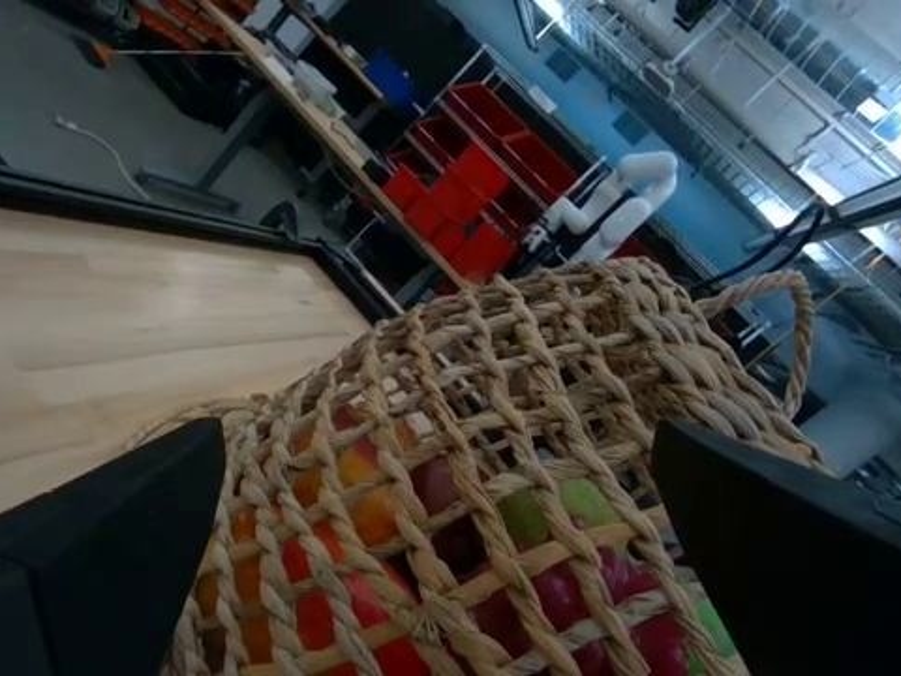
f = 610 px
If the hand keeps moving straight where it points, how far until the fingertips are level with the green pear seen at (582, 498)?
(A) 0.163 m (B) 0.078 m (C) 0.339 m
(B)
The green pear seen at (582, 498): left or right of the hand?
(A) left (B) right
(B)
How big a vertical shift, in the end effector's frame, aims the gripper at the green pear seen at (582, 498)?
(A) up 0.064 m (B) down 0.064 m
(B)
